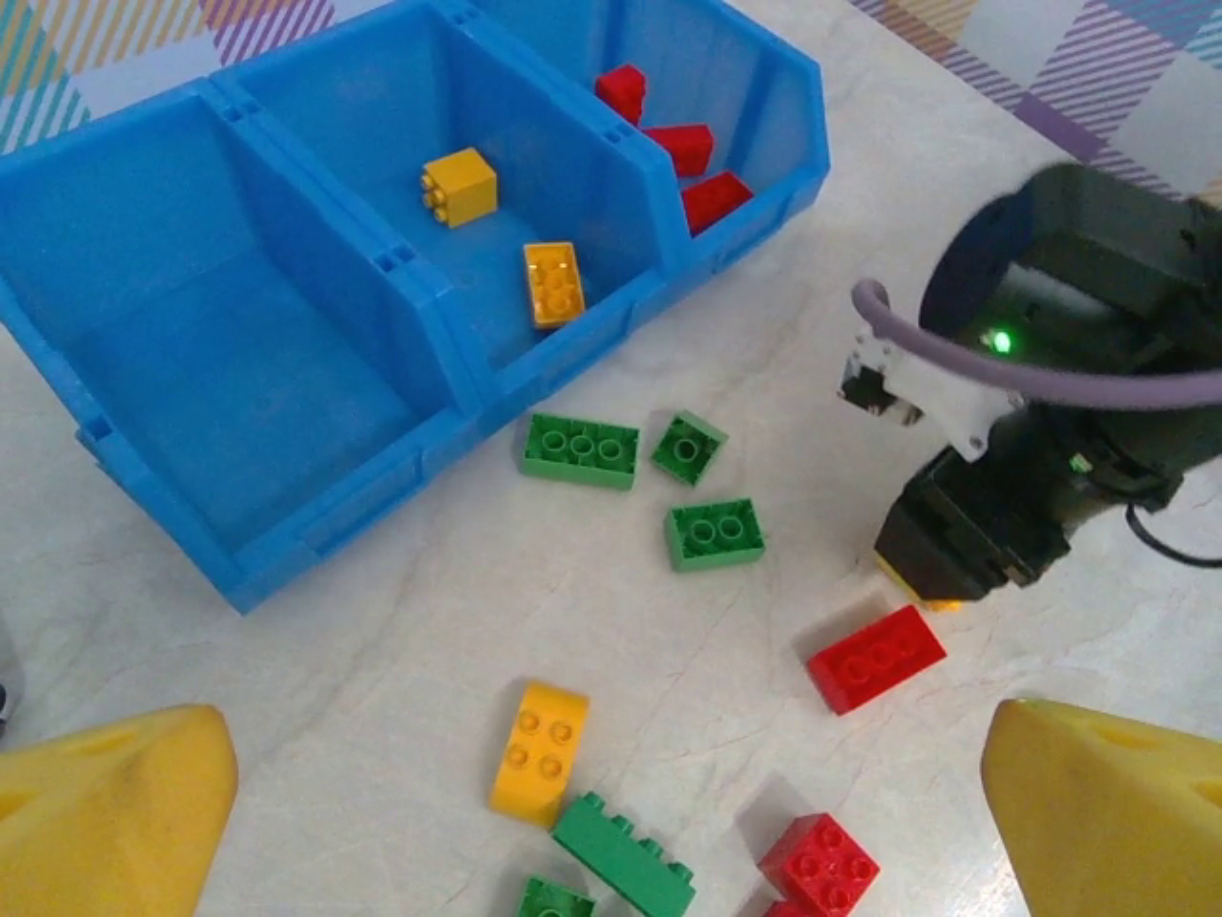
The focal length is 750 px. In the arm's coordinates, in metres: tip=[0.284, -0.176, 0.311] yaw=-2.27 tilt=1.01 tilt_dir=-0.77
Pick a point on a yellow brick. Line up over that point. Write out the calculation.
Yellow brick: pixel (545, 736)
Spot straight below the gripper: (537, 871)
Offset right in the picture ≈ 0.002 m
Offset up in the picture ≈ 0.055 m
Picture right, in the arm's axes = (cos(yaw), sin(yaw)) = (cos(-2.27), sin(-2.27)) = (-0.644, -0.765)
Picture up, in the arm's axes = (-sin(yaw), cos(yaw)) = (0.765, -0.644)
Move = offset right * picture right + offset up * picture up = 0.002 * (-0.644, -0.765) + 0.055 * (0.765, -0.644) = (0.041, -0.037) m
New position = tip + move = (0.284, -0.176) + (0.041, -0.037) = (0.325, -0.213) m
Distance to move = sqrt(0.041^2 + (-0.037)^2) = 0.055 m
Lined up before moving (within 0.02 m)? 0.055 >= 0.02, so no
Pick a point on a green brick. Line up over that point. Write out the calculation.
Green brick: pixel (655, 887)
Spot straight below the gripper: (537, 871)
Offset right in the picture ≈ 0.050 m
Offset up in the picture ≈ -0.008 m
Picture right, in the arm's axes = (cos(yaw), sin(yaw)) = (cos(-2.27), sin(-2.27)) = (-0.644, -0.765)
Picture up, in the arm's axes = (-sin(yaw), cos(yaw)) = (0.765, -0.644)
Move = offset right * picture right + offset up * picture up = 0.050 * (-0.644, -0.765) + (-0.008) * (0.765, -0.644) = (-0.038, -0.033) m
New position = tip + move = (0.284, -0.176) + (-0.038, -0.033) = (0.246, -0.209) m
Distance to move = sqrt((-0.038)^2 + (-0.033)^2) = 0.050 m
Lined up before moving (within 0.02 m)? 0.050 >= 0.02, so no
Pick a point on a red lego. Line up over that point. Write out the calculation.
Red lego: pixel (898, 648)
Spot straight below the gripper: (537, 871)
Offset right in the picture ≈ 0.182 m
Offset up in the picture ≈ 0.099 m
Picture right, in the arm's axes = (cos(yaw), sin(yaw)) = (cos(-2.27), sin(-2.27)) = (-0.644, -0.765)
Picture up, in the arm's axes = (-sin(yaw), cos(yaw)) = (0.765, -0.644)
Move = offset right * picture right + offset up * picture up = 0.182 * (-0.644, -0.765) + 0.099 * (0.765, -0.644) = (-0.041, -0.203) m
New position = tip + move = (0.284, -0.176) + (-0.041, -0.203) = (0.243, -0.379) m
Distance to move = sqrt((-0.041)^2 + (-0.203)^2) = 0.207 m
Lined up before moving (within 0.02 m)? 0.207 >= 0.02, so no
